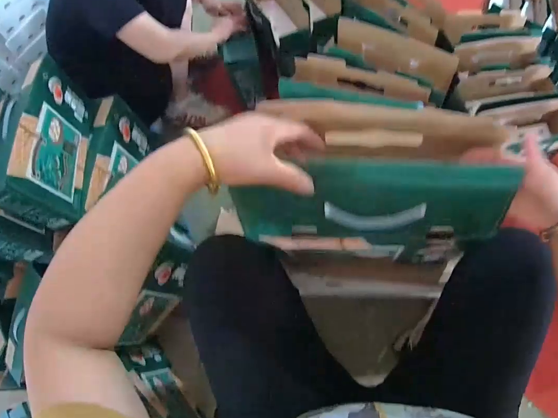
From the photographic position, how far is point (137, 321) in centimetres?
61.5

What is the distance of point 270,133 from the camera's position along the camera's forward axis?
294 millimetres

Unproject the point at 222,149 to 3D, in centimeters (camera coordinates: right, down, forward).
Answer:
(-5.2, -5.3, 28.8)

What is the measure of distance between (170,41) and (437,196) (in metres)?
0.673

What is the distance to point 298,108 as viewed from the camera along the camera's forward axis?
1.050 ft

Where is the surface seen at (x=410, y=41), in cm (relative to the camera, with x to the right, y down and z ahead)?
(32.4, -44.6, 71.6)

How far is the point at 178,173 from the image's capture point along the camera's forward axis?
27.0 cm

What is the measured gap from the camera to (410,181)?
12.52 inches

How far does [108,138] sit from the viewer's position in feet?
2.277

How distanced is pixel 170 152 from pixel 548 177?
0.371m

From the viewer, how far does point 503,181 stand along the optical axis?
28.6 centimetres

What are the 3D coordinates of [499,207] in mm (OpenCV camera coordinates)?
(246, -2, 302)

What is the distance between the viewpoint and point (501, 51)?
0.622m

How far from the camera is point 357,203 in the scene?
0.341 metres
